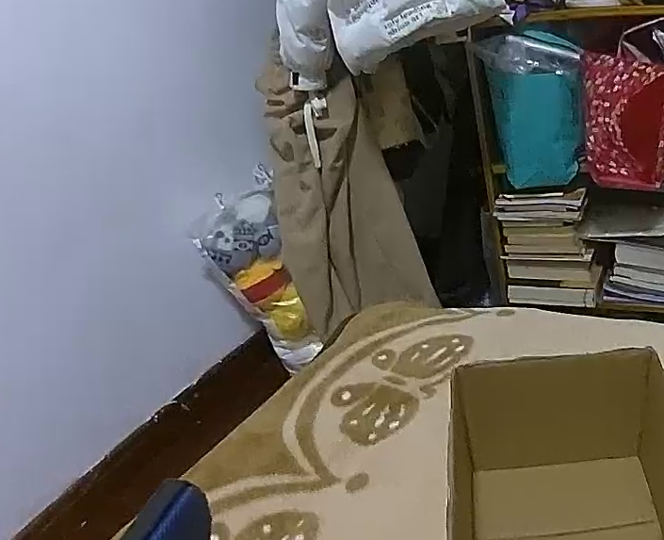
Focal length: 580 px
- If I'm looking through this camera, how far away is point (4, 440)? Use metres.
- approximately 1.022 m
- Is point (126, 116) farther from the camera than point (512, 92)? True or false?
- true
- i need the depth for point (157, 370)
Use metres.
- approximately 1.298 m
